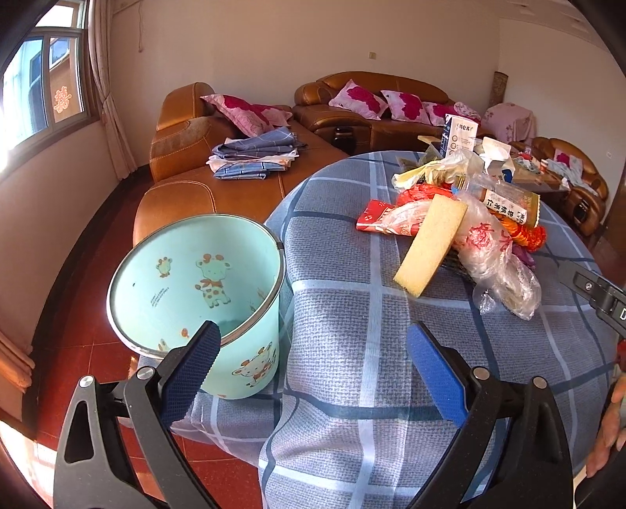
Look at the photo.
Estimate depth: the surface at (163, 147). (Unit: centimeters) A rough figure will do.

Its depth is about 94 cm.

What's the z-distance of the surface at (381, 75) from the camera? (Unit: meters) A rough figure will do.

The depth is 2.04 m.

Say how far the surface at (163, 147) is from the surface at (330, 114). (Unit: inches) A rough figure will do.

Around 50 in.

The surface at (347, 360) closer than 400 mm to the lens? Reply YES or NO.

YES.

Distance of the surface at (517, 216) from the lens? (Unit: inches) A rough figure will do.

7 in or so.

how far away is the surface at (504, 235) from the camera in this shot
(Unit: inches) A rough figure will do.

Approximately 6 in.

